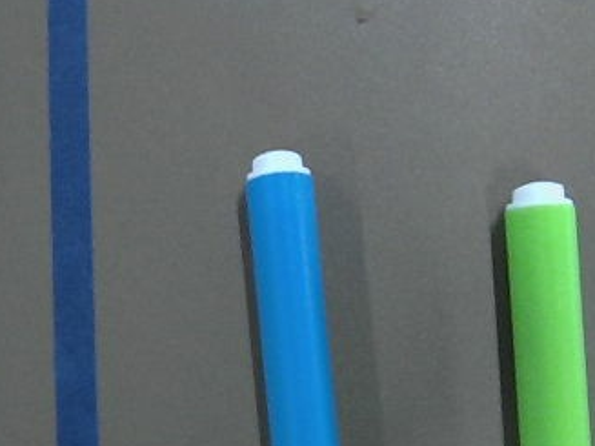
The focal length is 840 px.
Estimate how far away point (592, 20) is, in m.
0.21
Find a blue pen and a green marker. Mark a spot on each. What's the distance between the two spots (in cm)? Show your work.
Blue pen: at (281, 192), depth ~ 19.2 cm
Green marker: at (539, 215), depth ~ 19.0 cm
Difference in the image plane ~ 5.9 cm
Depth difference = 19.2 - 19.0 = 0.2 cm
Straight-line distance = sqrt(difference in the image plane**2 + depth difference**2) = sqrt(5.9**2 + 0.2**2) = 5.9 cm
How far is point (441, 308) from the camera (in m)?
0.20
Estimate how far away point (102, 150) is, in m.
0.21
